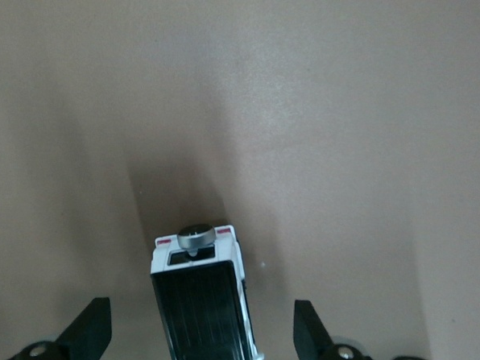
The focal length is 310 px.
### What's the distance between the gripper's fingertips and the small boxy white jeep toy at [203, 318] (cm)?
Close to 0.6 cm.

